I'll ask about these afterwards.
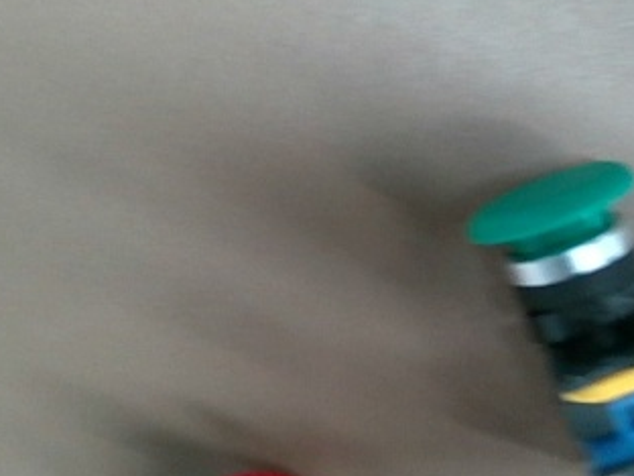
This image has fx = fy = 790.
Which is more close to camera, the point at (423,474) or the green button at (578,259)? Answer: The green button at (578,259)
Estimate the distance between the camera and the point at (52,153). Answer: 8.4 inches
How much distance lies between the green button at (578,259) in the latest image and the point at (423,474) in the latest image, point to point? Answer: 3.2 inches
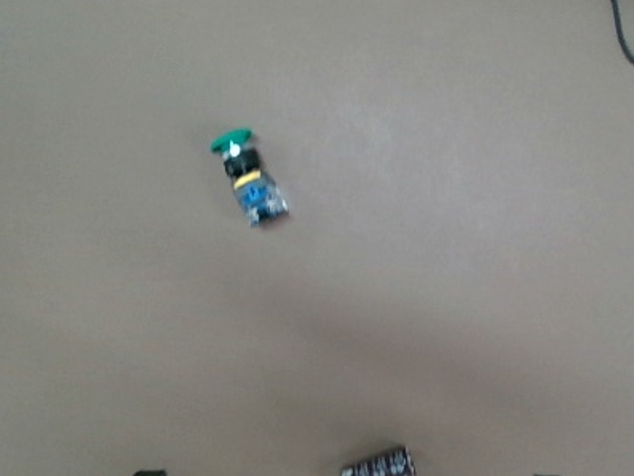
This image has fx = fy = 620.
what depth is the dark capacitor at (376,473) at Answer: 20.8 inches
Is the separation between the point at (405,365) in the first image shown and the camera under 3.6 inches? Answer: Nope
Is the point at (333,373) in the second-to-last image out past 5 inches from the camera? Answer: Yep
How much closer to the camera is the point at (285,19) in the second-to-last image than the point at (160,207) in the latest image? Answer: 14.7 inches
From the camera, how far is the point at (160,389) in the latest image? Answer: 22.7 inches
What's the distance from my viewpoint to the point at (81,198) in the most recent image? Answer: 22.9 inches
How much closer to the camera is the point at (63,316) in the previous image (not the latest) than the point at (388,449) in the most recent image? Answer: 12.9 inches
